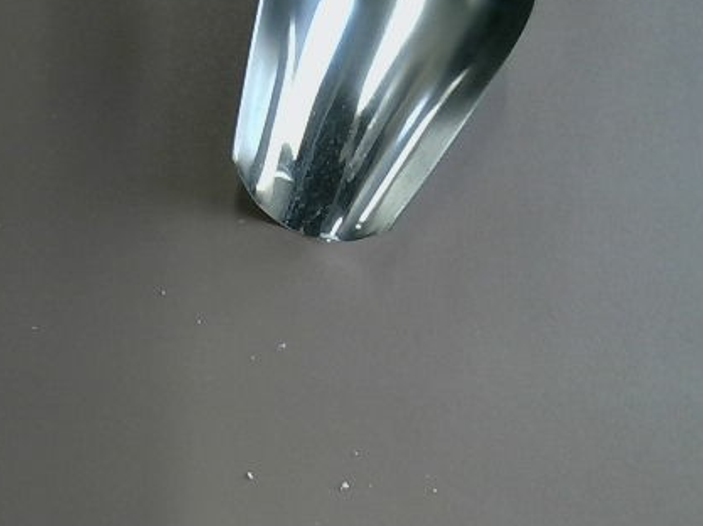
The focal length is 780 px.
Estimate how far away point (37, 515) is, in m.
0.322
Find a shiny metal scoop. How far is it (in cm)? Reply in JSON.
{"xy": [375, 54], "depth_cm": 29.7}
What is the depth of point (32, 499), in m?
0.322
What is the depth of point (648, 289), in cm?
32.9
